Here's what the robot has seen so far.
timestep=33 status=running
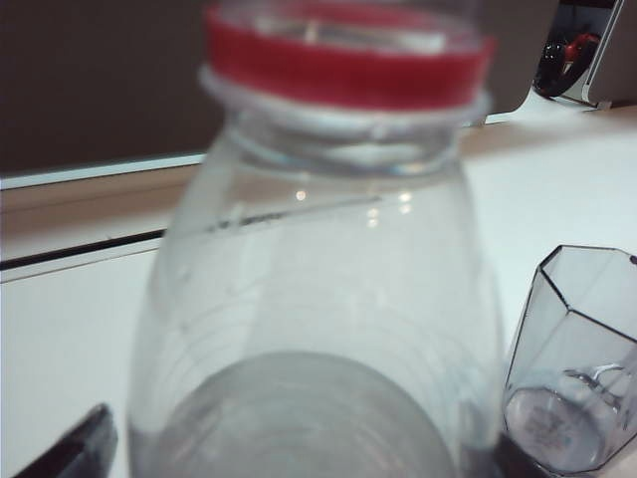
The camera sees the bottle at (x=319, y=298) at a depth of 357 mm.
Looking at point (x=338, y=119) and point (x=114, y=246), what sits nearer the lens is point (x=114, y=246).
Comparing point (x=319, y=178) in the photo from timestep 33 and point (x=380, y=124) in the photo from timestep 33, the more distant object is point (x=380, y=124) in the photo from timestep 33.
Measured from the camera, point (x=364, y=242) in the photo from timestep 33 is 416 mm away.
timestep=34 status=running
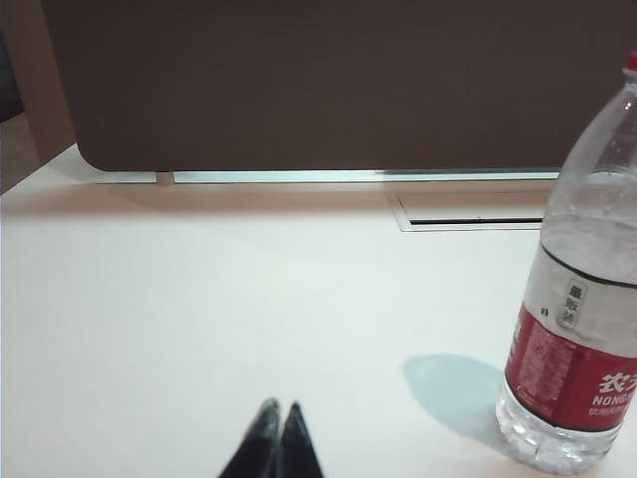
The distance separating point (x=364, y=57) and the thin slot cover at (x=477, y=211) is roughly 233 mm.
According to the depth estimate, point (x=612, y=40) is 543 mm from the camera.
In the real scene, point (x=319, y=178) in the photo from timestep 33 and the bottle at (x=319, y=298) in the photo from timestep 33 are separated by 201 mm, point to point.
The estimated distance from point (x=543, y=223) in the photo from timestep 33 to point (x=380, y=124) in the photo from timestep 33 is 247 mm.
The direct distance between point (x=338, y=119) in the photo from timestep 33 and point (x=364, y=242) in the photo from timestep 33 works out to 226 mm.
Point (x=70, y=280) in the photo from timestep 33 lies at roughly 337 mm from the camera.
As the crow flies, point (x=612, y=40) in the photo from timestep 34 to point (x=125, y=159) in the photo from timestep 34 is 628 mm.
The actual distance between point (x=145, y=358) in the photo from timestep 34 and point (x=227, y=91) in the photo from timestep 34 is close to 351 mm.
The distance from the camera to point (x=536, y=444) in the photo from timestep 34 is 250 mm.
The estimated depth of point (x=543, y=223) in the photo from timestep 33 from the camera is 493 mm.
